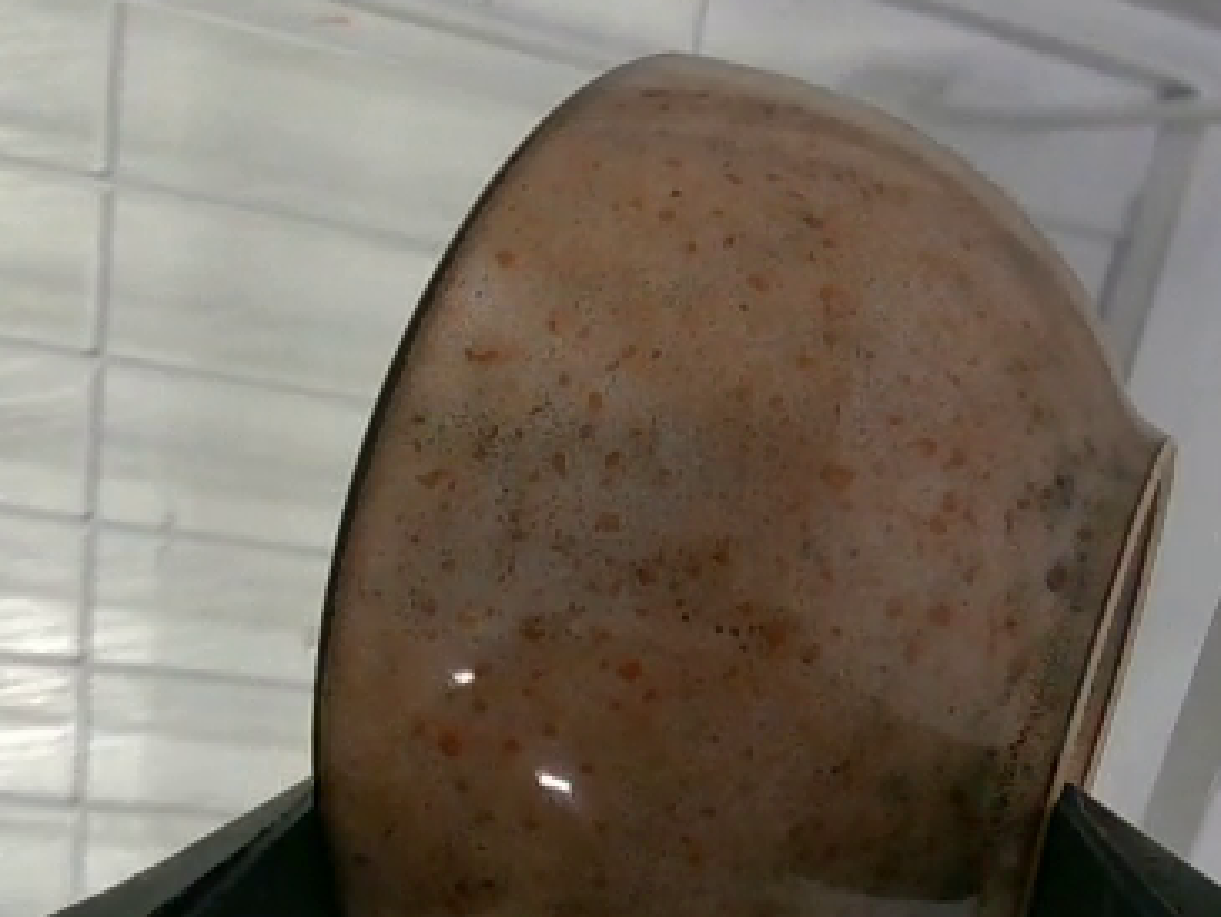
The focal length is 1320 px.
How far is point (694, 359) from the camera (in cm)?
11.7
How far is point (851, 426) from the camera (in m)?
0.119
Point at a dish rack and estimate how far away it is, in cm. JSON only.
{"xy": [65, 165], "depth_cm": 23.1}
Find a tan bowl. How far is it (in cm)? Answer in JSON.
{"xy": [757, 503], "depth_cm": 11.7}
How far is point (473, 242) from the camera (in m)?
0.122
